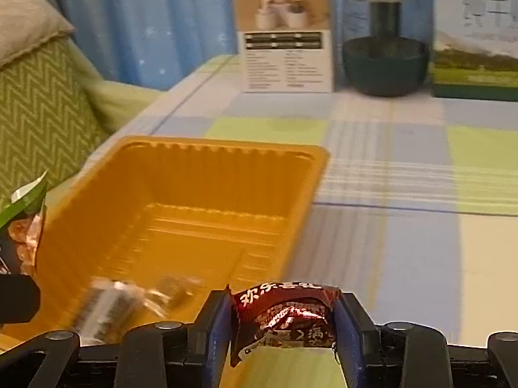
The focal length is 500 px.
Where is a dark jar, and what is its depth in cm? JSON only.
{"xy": [382, 38], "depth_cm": 66.3}
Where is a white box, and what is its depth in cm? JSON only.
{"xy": [286, 26], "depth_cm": 66.0}
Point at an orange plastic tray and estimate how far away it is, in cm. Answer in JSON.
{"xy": [217, 152], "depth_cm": 46.0}
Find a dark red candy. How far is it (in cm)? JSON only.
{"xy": [286, 313], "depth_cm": 13.6}
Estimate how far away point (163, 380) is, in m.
0.07
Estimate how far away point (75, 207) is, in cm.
40.9
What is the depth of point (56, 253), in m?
0.38
